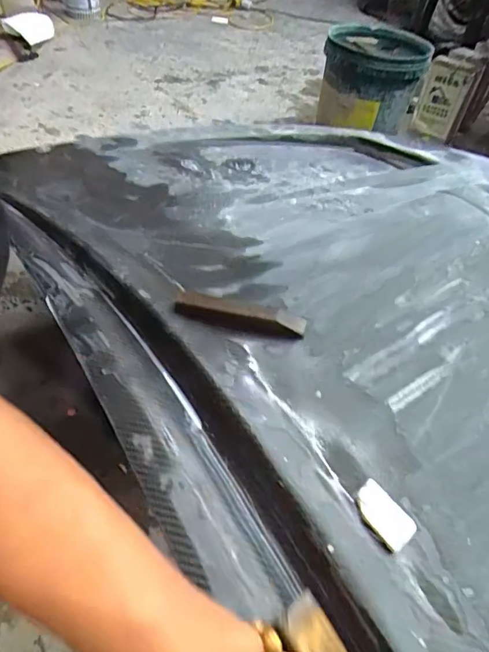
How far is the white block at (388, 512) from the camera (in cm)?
33.0
